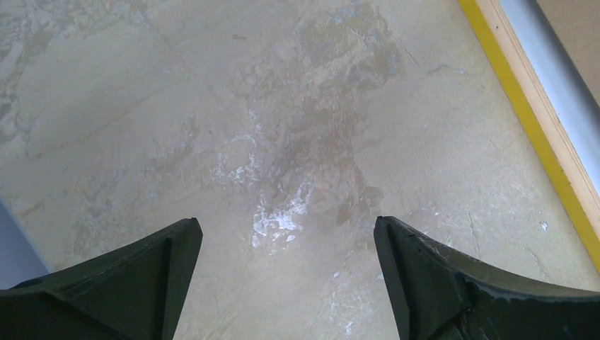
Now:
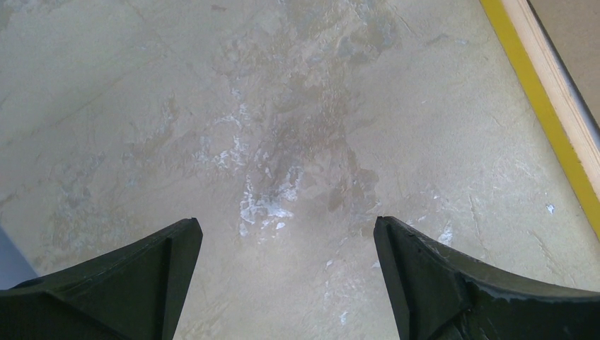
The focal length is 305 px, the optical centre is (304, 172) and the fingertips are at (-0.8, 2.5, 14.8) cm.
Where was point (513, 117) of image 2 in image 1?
[508, 141]
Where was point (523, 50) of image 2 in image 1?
[516, 80]
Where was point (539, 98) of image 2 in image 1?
[531, 123]
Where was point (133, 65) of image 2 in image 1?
[158, 86]
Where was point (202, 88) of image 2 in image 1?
[221, 109]
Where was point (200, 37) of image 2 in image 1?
[221, 62]
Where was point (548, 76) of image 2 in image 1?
[539, 104]
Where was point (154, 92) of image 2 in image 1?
[177, 111]
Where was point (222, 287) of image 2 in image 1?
[233, 297]
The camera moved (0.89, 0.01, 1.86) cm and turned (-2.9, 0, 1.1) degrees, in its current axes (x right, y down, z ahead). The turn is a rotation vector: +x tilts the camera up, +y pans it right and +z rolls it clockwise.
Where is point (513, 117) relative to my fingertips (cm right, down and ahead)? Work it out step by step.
Match in image 1: (508, 141)
Lens distortion: small
Corrected for the turn = (508, 141) rotated by (2.9, 0, -1.1) degrees = (509, 121)
Shift in x = 509 − 513 = -4 px, too small to triangulate
Estimated depth ≈ 23.5 cm
Right of the camera ≈ 16.3 cm
Down from the camera ≈ -4.3 cm
Offset = (right, down, depth) − fingertips = (16.3, -4.3, 23.5) − (-0.8, 2.5, 14.8) = (17.1, -6.8, 8.7) cm
If I closed now, would that point be between the fingertips? no
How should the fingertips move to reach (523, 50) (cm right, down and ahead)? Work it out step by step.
Match in image 1: (516, 80)
Lens distortion: small
Corrected for the turn = (516, 80) rotated by (2.9, 0, -1.1) degrees = (518, 59)
Shift in y = 59 − 50 = 9 px, too small to triangulate
Estimated depth ≈ 21.6 cm
Right of the camera ≈ 15.8 cm
Down from the camera ≈ -8.8 cm
Offset = (right, down, depth) − fingertips = (15.8, -8.8, 21.6) − (-0.8, 2.5, 14.8) = (16.6, -11.3, 6.8) cm
If I closed now, would that point be between the fingertips? no
